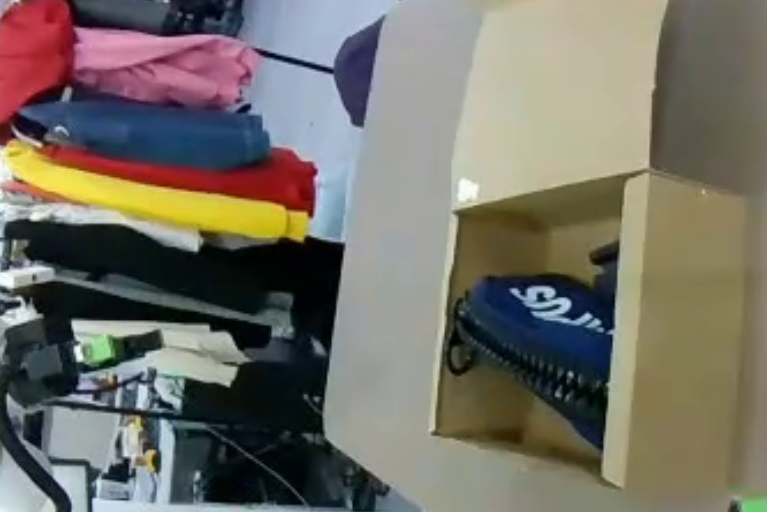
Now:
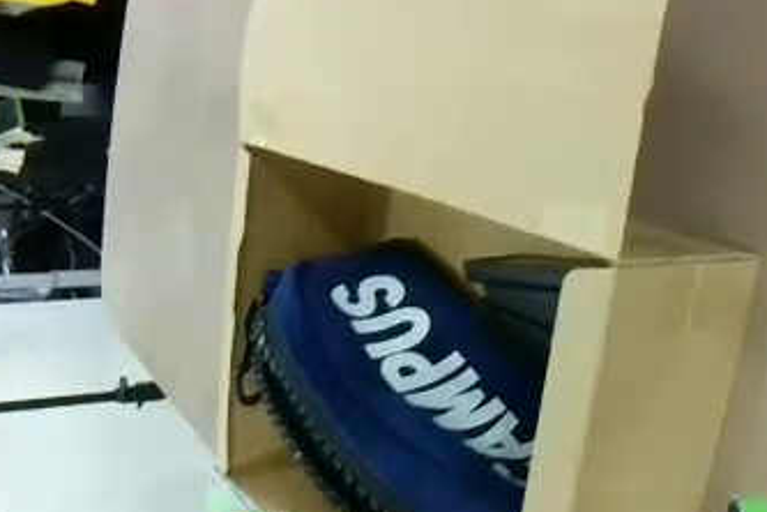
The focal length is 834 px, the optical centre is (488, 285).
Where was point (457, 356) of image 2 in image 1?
[587, 315]
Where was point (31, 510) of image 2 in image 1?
out of view
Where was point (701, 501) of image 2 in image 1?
[737, 357]
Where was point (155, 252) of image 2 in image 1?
[373, 369]
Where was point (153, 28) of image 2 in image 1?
[373, 207]
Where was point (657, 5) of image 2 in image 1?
[655, 53]
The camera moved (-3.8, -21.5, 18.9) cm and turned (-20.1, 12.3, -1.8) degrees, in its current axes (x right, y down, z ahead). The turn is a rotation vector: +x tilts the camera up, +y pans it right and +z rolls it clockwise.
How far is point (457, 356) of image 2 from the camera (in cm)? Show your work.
Same point in image 1: (587, 315)
Lens distortion: small
Corrected for the turn = (587, 315) rotated by (20.1, -12.3, 1.8) degrees = (410, 13)
Shift in y = 13 - 356 = -343 px
Pixels from centre = 13 - 285 = -272 px
Depth = (focal length · move down - pixels from centre · move ahead) / shift = (834 · (-21.5) - (-272) · 18.9) / (-343) = (-17931 - (-5140.8)) / (-343) = -12790.2 / (-343) = 37.3 cm
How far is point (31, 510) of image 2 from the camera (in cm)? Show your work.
Same point in image 1: out of view, so can't triangulate
Estimated depth ≈ 102.5 cm
